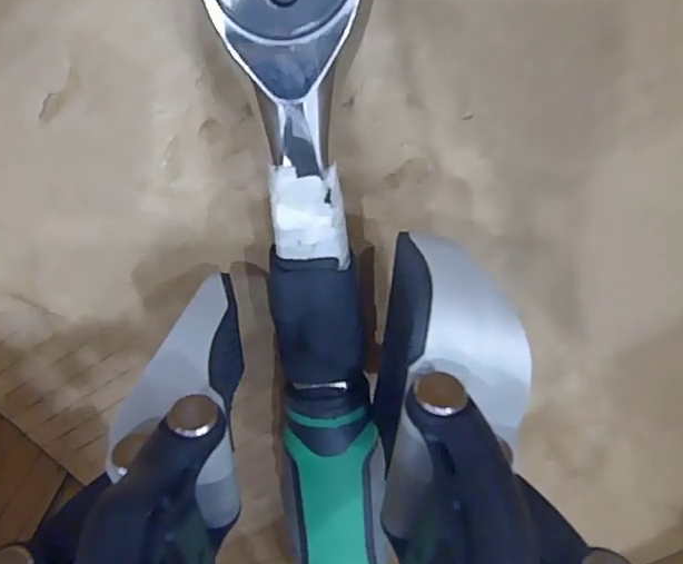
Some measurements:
Camera distance of the point at 392,17 in m? No need to be exact. Number only.
=> 0.11
Estimate how far the point at 220,444 lies from the point at 535,225 in the physical scene. Report lengths in m. No need to be exact. Number only.
=> 0.09
Give me the depth of the point at 152,38. Report lengths in m. No need to be exact. Number only.
=> 0.11
Camera distance of the point at 220,444 in m? No need to be exact. Number only.
=> 0.09
Quick one: depth of the point at 535,225 in m? No need to be exact. Number only.
=> 0.13
Judge whether the point at 198,20 lies more than 0.076 m away from the camera. Write 1 for yes and 0 for no.
=> 1
Distance from camera to the point at 198,481: does it exceed 0.05 m? Write 1 for yes and 0 for no.
=> 1
Depth reading at the point at 547,157 in m? No need to be exact. Number only.
=> 0.13
